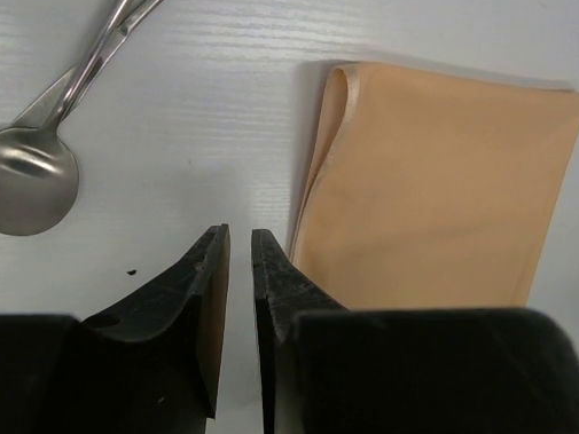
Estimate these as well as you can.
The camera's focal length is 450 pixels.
Q1. If the peach-orange cloth napkin at (438, 168) were knocked straight sideways toward the farther of the photo's left and right edges, which edge would it head for, left or right?
[A] left [B] right
A1. A

Q2. If you pull the spoon at (22, 174) toward the centre of the photo, on which side of it are you, right or left?
[A] right [B] left
A2. A

